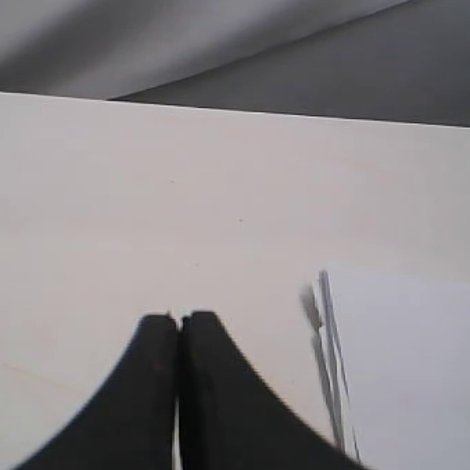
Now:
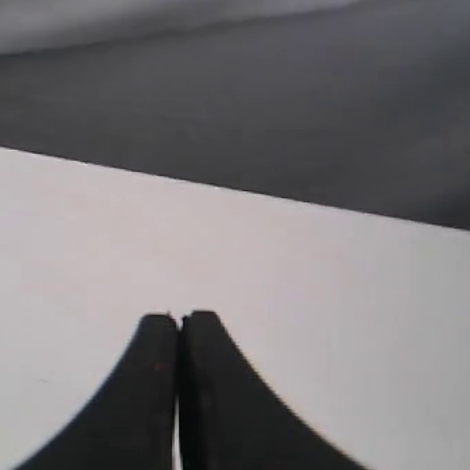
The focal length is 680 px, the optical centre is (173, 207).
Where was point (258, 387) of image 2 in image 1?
on the gripper
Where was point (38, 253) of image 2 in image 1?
[204, 152]
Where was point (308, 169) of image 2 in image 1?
hidden
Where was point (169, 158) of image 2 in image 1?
hidden
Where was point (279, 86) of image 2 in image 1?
[391, 83]
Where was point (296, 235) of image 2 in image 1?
[434, 138]
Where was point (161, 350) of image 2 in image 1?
on the gripper
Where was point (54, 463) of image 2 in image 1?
on the gripper
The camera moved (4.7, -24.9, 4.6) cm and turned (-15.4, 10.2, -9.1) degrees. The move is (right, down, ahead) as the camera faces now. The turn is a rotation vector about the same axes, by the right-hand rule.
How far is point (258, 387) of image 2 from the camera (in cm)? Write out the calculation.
Match in image 1: it moves with the camera, so can't triangulate
Depth by eye ≈ 9.0 cm
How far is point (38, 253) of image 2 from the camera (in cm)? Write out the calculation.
Match in image 1: (204, 152)
Lens distortion: small
Without the rotation = (204, 152) rotated by (15.4, -10.2, 9.1) degrees = (105, -45)
Shift in y = -45 - 253 = -298 px
Pixels from centre = -45 - 207 = -252 px
Depth = (focal length · move down - pixels from centre · move ahead) / shift = (680 · (-24.9) - (-252) · 4.6) / (-298) = (-16932 - (-1159.2)) / (-298) = -15772.8 / (-298) = 52.9 cm
